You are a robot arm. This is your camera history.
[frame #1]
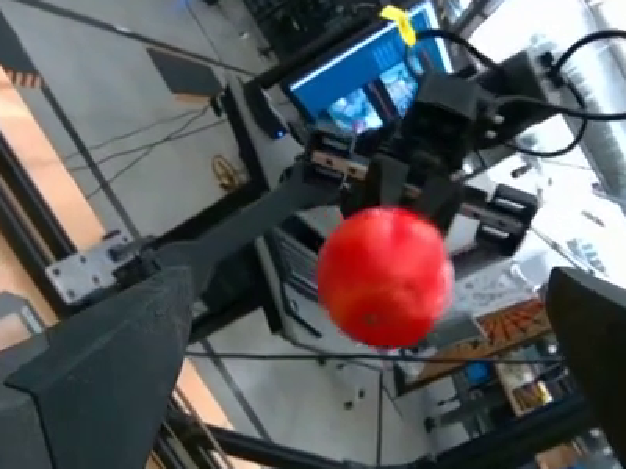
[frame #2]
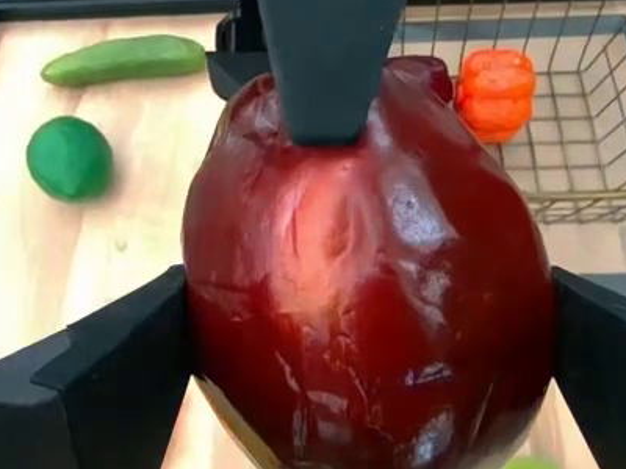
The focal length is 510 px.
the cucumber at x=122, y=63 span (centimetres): 16.5
